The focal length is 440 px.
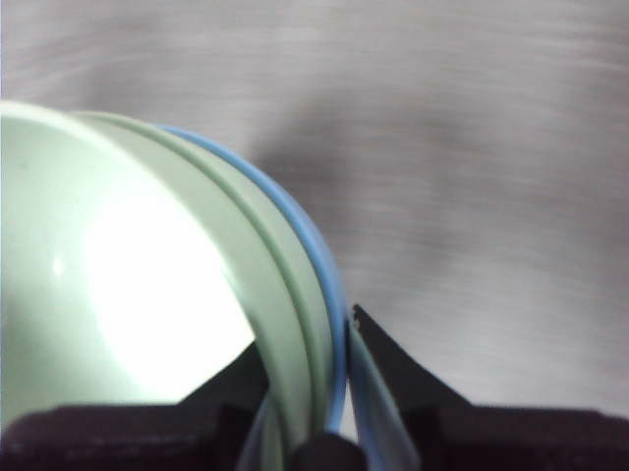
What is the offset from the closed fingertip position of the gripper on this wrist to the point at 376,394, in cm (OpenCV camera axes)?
(1.1, 0.6, -4.6)

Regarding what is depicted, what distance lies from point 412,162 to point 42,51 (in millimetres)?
301

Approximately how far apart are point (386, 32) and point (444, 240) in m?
0.116

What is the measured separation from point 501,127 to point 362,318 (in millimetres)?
136

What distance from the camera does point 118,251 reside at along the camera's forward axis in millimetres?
157

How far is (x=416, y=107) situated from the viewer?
22.5 cm

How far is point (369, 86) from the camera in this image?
236mm

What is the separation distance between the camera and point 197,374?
0.529ft

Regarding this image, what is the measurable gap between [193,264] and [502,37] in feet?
0.589

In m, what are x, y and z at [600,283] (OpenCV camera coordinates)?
(0.117, 0.021, 0.188)

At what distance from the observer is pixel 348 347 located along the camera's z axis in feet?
0.378

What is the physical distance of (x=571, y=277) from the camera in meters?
0.191

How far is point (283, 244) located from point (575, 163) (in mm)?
156

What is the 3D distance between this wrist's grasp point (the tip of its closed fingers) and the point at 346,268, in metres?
0.095

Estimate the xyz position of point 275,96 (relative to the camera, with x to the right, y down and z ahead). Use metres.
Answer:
(-0.027, -0.080, 0.257)

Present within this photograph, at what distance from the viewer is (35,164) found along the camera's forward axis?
132 mm

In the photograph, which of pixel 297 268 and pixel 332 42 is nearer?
pixel 297 268

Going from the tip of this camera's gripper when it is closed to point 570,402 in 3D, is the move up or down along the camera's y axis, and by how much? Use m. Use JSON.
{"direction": "down", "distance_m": 0.045}

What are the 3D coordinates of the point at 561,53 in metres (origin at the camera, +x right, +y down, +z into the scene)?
(0.110, -0.083, 0.205)

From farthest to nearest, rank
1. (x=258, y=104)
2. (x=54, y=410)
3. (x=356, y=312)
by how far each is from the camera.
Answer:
1. (x=258, y=104)
2. (x=356, y=312)
3. (x=54, y=410)

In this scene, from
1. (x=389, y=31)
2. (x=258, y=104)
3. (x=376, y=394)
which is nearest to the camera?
(x=376, y=394)

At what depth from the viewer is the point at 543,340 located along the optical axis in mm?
192

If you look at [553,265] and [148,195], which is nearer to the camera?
[148,195]

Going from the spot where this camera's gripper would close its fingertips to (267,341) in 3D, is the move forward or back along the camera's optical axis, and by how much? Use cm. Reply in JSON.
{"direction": "back", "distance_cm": 4.9}

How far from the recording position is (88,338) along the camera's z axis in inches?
6.45

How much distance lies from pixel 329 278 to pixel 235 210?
3.3 centimetres
